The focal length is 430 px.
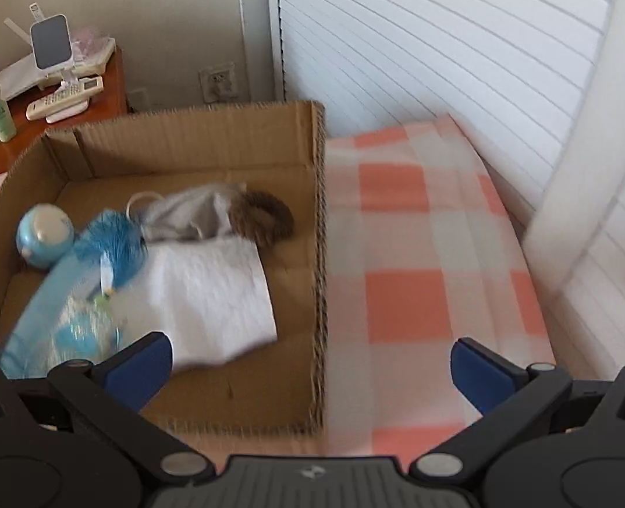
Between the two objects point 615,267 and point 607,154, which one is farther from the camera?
point 615,267

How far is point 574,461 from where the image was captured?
53 mm

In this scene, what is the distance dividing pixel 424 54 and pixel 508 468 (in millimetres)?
457

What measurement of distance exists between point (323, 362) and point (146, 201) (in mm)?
229

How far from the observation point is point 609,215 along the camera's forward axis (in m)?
0.235

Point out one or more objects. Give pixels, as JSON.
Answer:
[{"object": "cardboard box", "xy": [318, 259]}]

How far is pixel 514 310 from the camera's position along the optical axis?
279mm

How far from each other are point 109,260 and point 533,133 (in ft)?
1.141

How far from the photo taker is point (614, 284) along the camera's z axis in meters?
0.246

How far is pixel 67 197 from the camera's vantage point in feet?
1.158

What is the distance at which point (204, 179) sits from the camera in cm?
36.0

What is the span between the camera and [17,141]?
0.546 m

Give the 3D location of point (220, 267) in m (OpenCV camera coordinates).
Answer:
(-0.061, 0.009, 0.281)

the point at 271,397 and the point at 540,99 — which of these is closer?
the point at 271,397

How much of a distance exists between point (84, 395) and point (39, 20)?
0.803m

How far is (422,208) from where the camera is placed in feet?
1.114

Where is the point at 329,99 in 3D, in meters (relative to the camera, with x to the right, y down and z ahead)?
(0.029, -0.271, 0.731)

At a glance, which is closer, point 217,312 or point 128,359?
point 128,359
